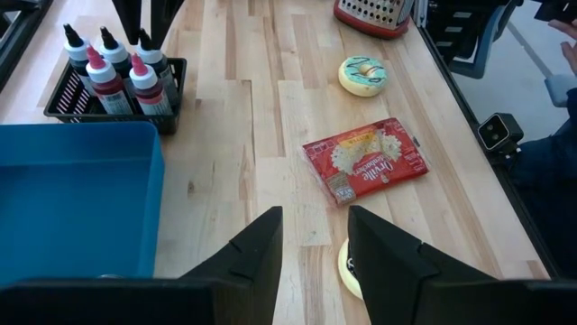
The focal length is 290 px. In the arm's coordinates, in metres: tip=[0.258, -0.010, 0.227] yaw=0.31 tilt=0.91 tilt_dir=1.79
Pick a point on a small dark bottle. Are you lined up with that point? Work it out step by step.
Small dark bottle: at (153, 57)
Spot straight below the gripper: (276, 301)
Offset right in the image: about -0.165 m
Offset up in the image: about 0.261 m
Image right, in the arm's axes = (cos(yaw), sin(yaw)) = (cos(0.31), sin(0.31)) = (0.952, 0.305)
Image up, in the arm's axes = (-sin(yaw), cos(yaw)) = (-0.305, 0.952)
Move = offset right * image right + offset up * image up = -0.165 * (0.952, 0.305) + 0.261 * (-0.305, 0.952) = (-0.237, 0.198) m
Target = tip + move = (0.258, -0.010) + (-0.237, 0.198) = (0.021, 0.188) m
Distance to move = sqrt((-0.237)^2 + 0.198^2) = 0.309 m
Lined up (within 0.02 m)? 0.309 >= 0.02, so no
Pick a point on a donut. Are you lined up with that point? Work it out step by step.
Donut: at (361, 70)
Spot straight below the gripper: (276, 301)
Offset right in the image: about 0.133 m
Offset up in the image: about 0.354 m
Image right, in the arm's axes = (cos(yaw), sin(yaw)) = (cos(0.31), sin(0.31)) = (0.952, 0.305)
Image up, in the arm's axes = (-sin(yaw), cos(yaw)) = (-0.305, 0.952)
Move = offset right * image right + offset up * image up = 0.133 * (0.952, 0.305) + 0.354 * (-0.305, 0.952) = (0.019, 0.378) m
Target = tip + move = (0.258, -0.010) + (0.019, 0.378) = (0.277, 0.368) m
Distance to move = sqrt(0.019^2 + 0.378^2) = 0.378 m
Lined up (within 0.02 m)? 0.378 >= 0.02, so no
